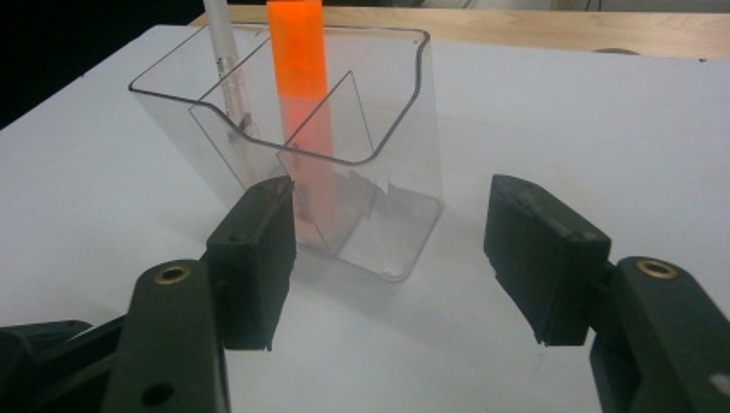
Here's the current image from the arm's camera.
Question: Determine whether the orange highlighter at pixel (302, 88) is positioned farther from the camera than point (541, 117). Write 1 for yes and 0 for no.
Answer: 0

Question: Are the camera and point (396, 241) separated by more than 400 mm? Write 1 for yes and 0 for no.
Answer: 0

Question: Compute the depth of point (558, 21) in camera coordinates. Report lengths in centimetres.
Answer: 35 cm.

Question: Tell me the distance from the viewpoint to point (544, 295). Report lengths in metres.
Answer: 0.08 m.

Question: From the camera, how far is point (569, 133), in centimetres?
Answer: 23 cm.

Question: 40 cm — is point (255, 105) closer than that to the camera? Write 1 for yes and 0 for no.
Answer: 1

